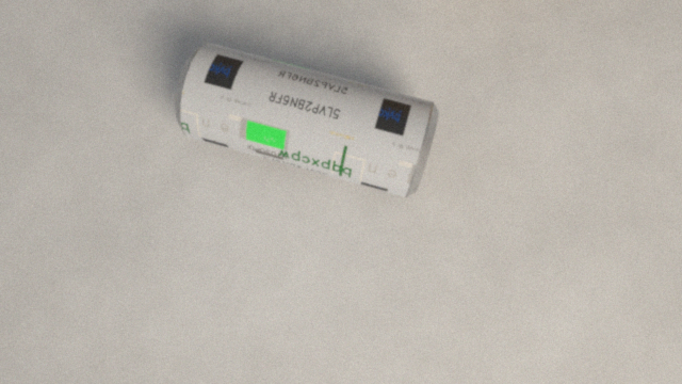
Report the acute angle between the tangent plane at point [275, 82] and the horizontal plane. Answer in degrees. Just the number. 14
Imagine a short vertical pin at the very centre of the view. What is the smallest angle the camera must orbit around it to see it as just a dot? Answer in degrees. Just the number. 12
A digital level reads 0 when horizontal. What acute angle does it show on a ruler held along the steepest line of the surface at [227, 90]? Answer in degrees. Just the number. 10
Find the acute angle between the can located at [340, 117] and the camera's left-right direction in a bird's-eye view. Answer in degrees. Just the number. 16
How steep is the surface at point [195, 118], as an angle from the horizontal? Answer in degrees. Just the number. 52
